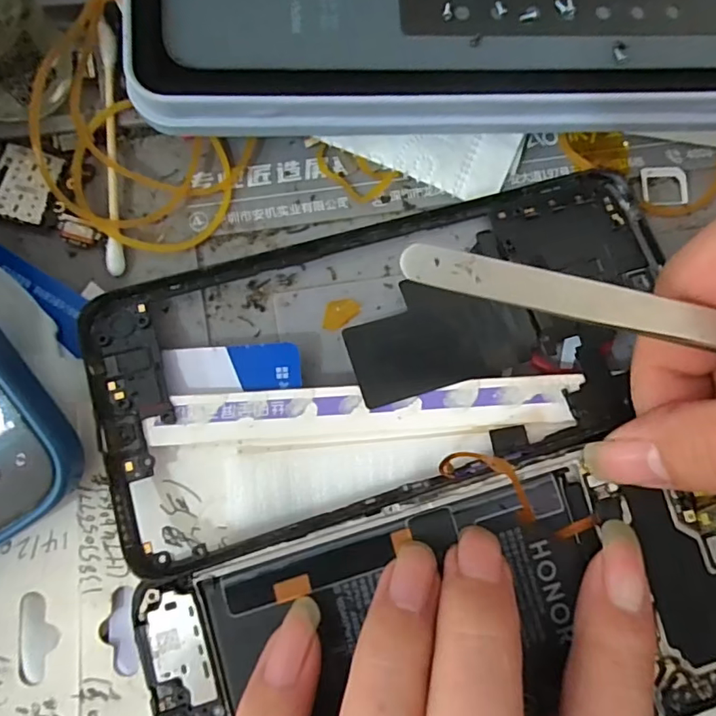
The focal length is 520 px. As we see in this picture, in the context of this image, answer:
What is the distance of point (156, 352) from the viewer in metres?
0.142

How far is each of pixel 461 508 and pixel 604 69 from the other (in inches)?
4.98

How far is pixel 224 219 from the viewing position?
15.7cm

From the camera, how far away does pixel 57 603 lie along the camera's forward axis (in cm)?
13.3

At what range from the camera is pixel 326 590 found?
0.129m

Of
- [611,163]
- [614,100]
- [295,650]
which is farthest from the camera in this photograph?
[611,163]

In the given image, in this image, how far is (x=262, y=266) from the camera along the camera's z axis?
0.150 metres

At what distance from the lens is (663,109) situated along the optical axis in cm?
14.2

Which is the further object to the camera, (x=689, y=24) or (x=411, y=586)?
(x=689, y=24)

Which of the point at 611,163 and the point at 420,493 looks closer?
the point at 420,493

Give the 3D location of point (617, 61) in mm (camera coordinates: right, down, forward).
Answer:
(72, -83, 144)

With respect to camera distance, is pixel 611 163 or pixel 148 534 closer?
pixel 148 534

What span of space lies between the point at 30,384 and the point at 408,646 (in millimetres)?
107

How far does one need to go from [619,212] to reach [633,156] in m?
0.022

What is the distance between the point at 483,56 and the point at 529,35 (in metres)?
0.015

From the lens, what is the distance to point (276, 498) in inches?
5.40

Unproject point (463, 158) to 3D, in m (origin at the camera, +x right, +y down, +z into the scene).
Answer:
(0.032, -0.061, 0.159)

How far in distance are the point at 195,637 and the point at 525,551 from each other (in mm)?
85

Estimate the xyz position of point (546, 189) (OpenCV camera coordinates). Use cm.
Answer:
(6.0, -5.3, 16.4)

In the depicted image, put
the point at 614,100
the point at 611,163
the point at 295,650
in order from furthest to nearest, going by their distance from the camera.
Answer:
1. the point at 611,163
2. the point at 614,100
3. the point at 295,650

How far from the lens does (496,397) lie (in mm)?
147

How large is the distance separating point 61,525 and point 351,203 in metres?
0.121

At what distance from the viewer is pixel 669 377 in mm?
130
